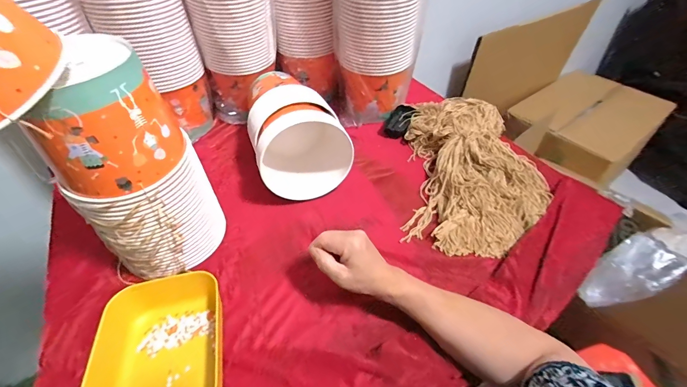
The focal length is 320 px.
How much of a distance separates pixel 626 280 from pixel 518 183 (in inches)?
14.86

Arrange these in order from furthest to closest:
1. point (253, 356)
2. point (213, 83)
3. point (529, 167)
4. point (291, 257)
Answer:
point (213, 83) → point (529, 167) → point (291, 257) → point (253, 356)

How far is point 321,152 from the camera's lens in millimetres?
659

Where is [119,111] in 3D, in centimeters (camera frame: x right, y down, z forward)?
(-23.9, -8.7, 34.4)

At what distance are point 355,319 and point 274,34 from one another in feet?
2.03

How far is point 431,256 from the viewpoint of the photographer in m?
0.53

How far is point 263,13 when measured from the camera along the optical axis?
0.65m

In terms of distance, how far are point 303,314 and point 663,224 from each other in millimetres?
1269

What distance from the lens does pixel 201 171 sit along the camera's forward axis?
0.52m

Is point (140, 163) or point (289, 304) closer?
point (140, 163)

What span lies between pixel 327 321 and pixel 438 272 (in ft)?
0.62

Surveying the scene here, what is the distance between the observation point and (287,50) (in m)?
0.75

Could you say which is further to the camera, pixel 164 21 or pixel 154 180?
pixel 164 21

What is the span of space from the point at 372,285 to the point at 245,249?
243 mm

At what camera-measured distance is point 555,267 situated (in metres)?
0.51

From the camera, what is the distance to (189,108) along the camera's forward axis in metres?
0.71

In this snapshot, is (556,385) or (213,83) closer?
(556,385)

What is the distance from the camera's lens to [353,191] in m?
0.64

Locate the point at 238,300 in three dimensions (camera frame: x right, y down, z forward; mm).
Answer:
(-159, 162, 486)

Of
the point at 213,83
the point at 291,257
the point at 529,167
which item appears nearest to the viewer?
the point at 291,257

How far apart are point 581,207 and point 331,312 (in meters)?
0.47

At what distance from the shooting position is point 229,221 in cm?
59.0

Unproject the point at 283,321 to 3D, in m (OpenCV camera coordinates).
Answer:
(-0.086, 0.184, 0.462)
